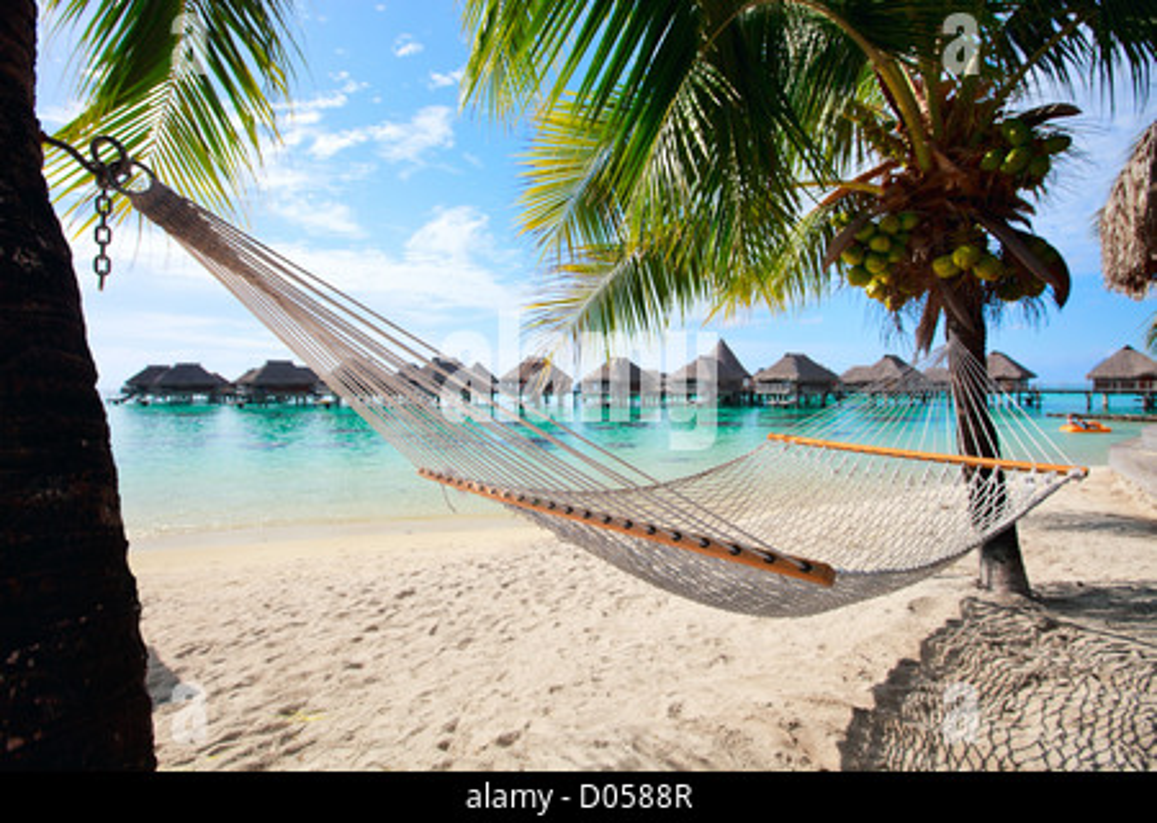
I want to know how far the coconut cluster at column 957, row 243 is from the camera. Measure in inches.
About 118.3 inches from the camera.

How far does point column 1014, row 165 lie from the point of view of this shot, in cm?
The camera is 285.9 centimeters from point column 1014, row 165.

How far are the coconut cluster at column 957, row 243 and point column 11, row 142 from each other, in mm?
Looks like 3241 millimeters.

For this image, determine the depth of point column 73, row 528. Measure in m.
It's roughly 1.456 meters from the lens.

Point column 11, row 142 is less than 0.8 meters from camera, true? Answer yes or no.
No.

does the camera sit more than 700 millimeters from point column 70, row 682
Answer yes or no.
Yes.

